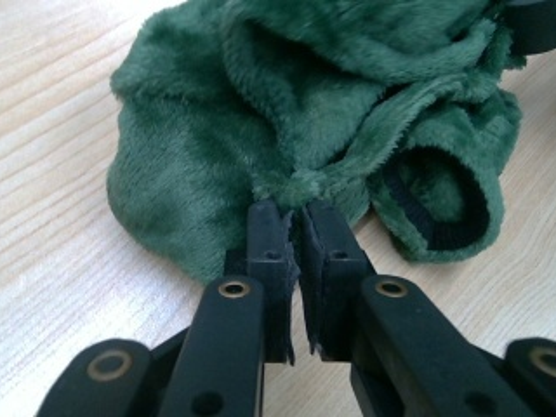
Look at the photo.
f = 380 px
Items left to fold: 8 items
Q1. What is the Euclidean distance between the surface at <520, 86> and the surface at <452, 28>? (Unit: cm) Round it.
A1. 10 centimeters

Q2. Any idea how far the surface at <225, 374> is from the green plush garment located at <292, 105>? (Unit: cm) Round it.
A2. 9 centimeters

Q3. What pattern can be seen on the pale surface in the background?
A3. Wood grain lines

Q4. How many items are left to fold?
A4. 8 items

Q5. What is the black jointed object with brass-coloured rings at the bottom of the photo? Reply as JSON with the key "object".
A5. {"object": "robot gripper"}

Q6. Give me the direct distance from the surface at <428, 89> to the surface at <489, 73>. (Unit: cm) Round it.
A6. 4 centimeters

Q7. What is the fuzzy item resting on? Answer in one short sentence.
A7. The fuzzy item is resting on a light wooden surface.

